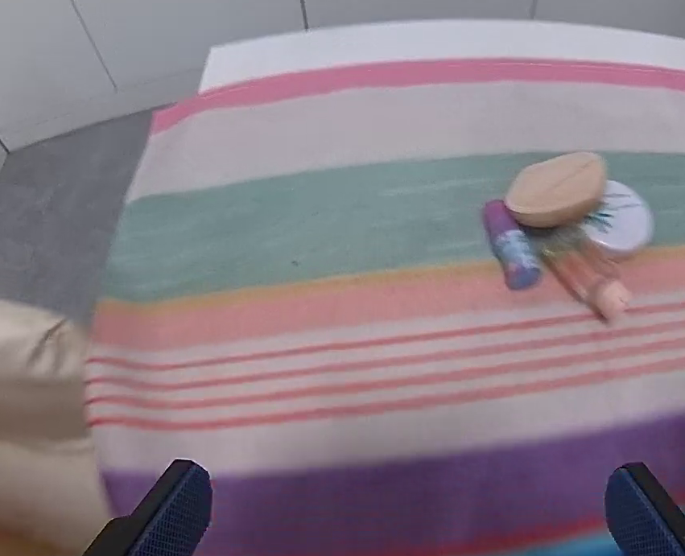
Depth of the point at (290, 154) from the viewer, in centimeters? 34.5
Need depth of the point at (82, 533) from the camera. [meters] 0.274
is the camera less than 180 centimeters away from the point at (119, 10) Yes.
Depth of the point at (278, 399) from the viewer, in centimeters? 26.0
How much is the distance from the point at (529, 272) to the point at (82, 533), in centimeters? 33.8
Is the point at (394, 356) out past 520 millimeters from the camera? No.
